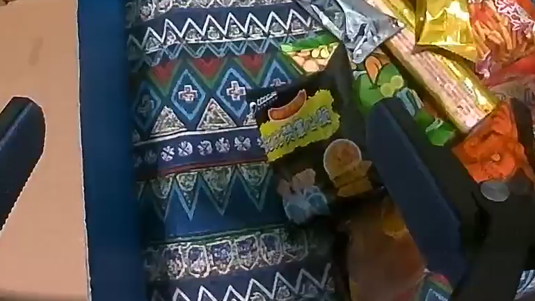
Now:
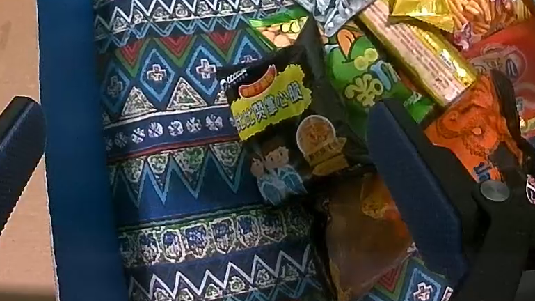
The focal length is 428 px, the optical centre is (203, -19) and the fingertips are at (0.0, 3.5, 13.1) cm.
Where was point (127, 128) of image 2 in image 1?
[157, 146]
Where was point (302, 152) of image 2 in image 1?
[328, 174]
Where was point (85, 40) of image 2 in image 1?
[118, 58]
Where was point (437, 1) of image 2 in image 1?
[462, 31]
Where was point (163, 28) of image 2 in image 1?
[195, 50]
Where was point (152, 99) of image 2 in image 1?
[182, 118]
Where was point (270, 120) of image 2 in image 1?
[298, 142]
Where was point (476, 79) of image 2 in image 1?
[496, 106]
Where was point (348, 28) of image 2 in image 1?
[375, 55]
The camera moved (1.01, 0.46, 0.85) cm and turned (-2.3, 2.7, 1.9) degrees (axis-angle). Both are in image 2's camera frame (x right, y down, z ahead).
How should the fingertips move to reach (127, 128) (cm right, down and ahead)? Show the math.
Same point in image 1: (157, 146)
Lens distortion: too large to triangulate
Depth by eye ≈ 28.7 cm
Right of the camera ≈ -5.4 cm
Down from the camera ≈ 10.4 cm
Offset = (right, down, depth) - fingertips = (-5.4, 10.4, 28.7) - (0.0, 3.5, 13.1) = (-5.4, 6.9, 15.6) cm
Is that point where the fingertips would close? no
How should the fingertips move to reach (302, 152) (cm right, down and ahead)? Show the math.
Same point in image 1: (328, 174)
Lens distortion: too large to triangulate
Depth by eye ≈ 23.1 cm
Right of the camera ≈ 5.8 cm
Down from the camera ≈ 10.0 cm
Offset = (right, down, depth) - fingertips = (5.8, 10.0, 23.1) - (0.0, 3.5, 13.1) = (5.8, 6.5, 10.0) cm
Is that point where the fingertips would close? no
